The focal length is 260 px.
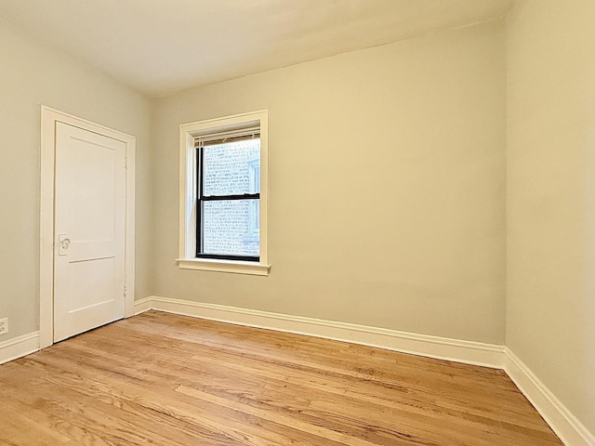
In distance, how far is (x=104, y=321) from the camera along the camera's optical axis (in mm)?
2807

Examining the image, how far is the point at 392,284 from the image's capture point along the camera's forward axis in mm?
2318

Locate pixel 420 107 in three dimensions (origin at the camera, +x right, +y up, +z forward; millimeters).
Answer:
(1042, 979, 2221)

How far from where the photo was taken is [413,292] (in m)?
2.26

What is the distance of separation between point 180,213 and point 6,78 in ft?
5.74

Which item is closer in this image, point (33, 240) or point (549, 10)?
point (549, 10)

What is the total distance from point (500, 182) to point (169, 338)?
3.16 m

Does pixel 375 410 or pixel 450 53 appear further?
pixel 450 53

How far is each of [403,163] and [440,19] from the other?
3.66 ft

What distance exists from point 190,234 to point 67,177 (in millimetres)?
1269

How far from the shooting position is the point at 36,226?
2.26m

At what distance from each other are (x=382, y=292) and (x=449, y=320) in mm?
552

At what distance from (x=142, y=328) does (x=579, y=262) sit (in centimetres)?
346

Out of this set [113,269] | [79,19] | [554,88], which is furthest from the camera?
[113,269]

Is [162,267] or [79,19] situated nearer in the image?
[79,19]

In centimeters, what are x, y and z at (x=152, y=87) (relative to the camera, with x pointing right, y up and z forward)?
(-172, 160, 310)

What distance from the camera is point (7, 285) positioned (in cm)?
209

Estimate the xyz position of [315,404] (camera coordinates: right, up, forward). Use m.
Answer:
(0.11, -1.10, 1.59)

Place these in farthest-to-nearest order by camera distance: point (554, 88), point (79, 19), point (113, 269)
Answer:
point (113, 269)
point (79, 19)
point (554, 88)

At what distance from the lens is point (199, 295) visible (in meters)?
3.09

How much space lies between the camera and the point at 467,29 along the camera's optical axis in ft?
6.87

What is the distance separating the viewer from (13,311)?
2117 millimetres

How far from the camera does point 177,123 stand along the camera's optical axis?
321 centimetres
